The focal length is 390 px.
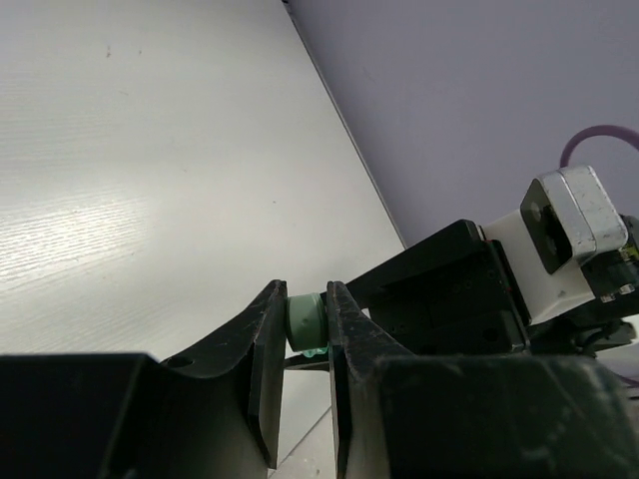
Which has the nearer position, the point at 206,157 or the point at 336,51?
the point at 206,157

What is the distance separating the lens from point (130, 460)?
30mm

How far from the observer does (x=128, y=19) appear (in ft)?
1.591

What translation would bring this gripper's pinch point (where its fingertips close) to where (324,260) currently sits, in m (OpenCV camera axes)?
(0.010, 0.008, 0.455)

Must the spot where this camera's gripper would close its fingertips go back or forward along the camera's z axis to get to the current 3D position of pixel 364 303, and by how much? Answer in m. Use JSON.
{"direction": "forward", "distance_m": 0.079}

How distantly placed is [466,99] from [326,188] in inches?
12.59

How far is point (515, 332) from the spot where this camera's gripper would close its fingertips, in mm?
113

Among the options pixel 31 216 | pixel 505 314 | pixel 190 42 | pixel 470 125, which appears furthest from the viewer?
pixel 470 125

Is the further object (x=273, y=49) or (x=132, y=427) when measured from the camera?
(x=273, y=49)

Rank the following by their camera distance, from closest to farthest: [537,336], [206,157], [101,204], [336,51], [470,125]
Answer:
1. [537,336]
2. [101,204]
3. [206,157]
4. [470,125]
5. [336,51]

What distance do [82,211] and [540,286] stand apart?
0.379 metres

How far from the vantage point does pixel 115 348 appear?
0.344 m

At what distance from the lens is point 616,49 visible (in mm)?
594

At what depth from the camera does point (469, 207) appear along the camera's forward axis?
2.579 feet

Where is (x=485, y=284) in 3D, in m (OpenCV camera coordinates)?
(0.088, 0.021, 0.209)

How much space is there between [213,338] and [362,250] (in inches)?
24.10

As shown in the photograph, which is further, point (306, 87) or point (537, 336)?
point (306, 87)

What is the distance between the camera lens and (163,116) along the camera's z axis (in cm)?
47.2

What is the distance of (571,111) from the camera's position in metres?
0.648

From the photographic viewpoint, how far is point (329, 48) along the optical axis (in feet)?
2.779

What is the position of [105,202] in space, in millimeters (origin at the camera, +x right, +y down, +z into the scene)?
(-214, -43, 382)

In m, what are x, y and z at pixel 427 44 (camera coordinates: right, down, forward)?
(0.201, -0.382, 0.738)

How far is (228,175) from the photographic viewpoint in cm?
51.7

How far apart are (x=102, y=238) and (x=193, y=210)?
0.111 m

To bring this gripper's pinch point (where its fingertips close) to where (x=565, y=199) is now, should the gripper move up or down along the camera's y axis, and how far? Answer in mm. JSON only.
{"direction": "up", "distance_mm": 36}

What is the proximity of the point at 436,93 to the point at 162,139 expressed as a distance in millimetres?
534

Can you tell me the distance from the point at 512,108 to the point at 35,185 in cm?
71.6
